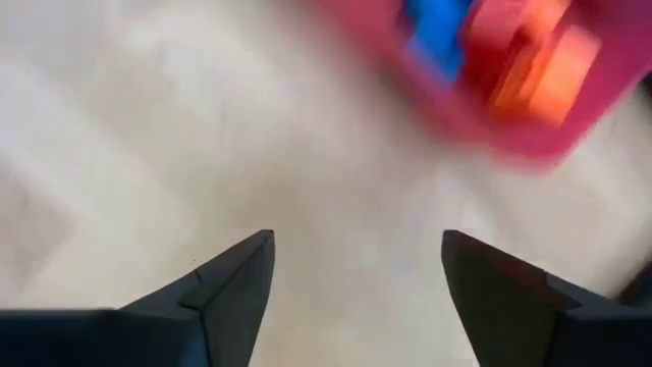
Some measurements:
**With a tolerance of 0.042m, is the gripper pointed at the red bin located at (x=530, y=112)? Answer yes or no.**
No.

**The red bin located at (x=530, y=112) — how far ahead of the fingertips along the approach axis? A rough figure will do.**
The red bin located at (x=530, y=112) is 2in ahead.

